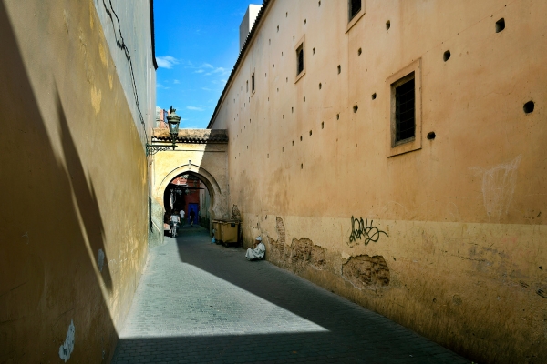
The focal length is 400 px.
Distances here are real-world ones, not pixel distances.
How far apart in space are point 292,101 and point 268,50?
11.6ft

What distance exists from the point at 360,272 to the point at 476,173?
2960 millimetres

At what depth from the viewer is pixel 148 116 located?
15617 mm

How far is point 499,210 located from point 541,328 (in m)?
1.15

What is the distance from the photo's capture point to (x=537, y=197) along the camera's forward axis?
368 centimetres

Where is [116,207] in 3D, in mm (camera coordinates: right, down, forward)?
(-1927, 318, 4879)

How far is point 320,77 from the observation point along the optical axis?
8742mm

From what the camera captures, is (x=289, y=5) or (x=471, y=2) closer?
(x=471, y=2)

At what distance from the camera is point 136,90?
26.5 feet

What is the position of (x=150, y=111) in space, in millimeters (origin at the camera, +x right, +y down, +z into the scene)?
(-5606, -3230, 18203)

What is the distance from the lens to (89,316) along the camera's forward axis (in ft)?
10.8

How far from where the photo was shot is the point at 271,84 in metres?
12.9

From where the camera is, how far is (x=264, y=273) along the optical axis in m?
10.4

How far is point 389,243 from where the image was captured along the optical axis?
5.96 metres

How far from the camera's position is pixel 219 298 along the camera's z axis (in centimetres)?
739

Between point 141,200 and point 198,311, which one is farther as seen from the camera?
point 141,200

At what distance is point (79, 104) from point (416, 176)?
4.21 metres

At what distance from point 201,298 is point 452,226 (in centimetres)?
465

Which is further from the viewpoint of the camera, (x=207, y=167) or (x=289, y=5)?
(x=207, y=167)

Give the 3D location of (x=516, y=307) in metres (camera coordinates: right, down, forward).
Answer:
(2.33, 1.20, 3.81)

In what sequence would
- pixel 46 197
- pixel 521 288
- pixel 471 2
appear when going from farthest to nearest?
pixel 471 2, pixel 521 288, pixel 46 197

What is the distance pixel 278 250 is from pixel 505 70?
8.36 m

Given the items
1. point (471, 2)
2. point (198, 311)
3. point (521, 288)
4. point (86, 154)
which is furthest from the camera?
point (198, 311)
